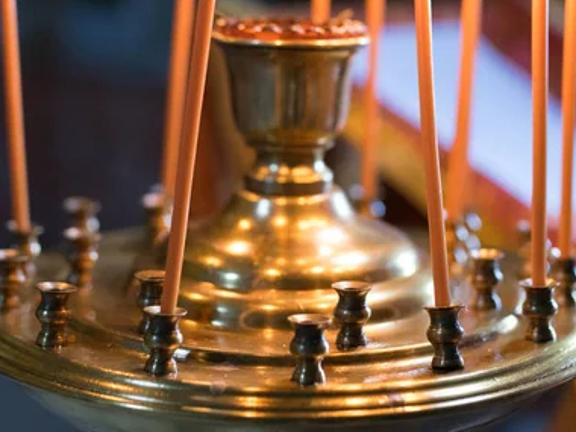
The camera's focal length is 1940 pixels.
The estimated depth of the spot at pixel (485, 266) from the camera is 95.9cm.
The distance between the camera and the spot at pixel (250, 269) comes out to 92.4cm.
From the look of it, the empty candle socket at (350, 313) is 86.2cm from the camera.
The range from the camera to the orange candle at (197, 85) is 85.8cm.
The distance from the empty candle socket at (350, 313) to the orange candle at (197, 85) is 12.2cm.
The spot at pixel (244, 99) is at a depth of 96.1cm.
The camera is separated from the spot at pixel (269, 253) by 93.2cm.
